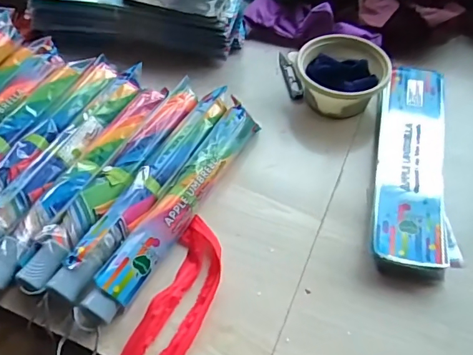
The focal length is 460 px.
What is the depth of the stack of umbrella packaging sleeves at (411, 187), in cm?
62.3
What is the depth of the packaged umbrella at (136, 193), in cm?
58.7
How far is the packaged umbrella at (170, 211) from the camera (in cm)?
57.6
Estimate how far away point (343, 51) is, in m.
0.658
